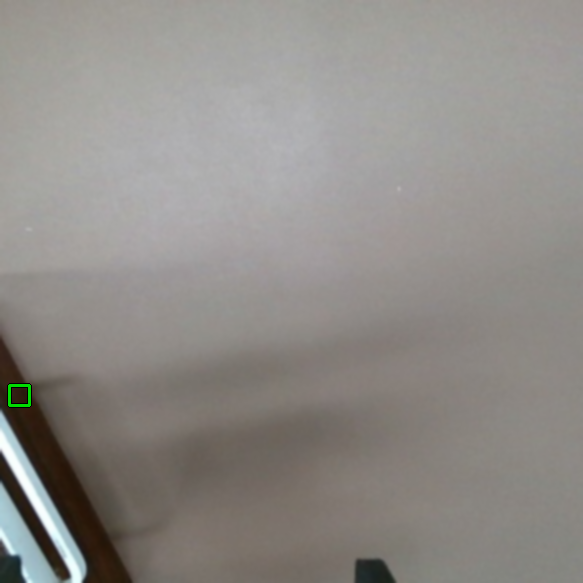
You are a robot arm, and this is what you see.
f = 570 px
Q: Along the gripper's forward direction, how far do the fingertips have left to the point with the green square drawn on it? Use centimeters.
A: 36.8 centimetres
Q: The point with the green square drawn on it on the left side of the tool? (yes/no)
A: yes
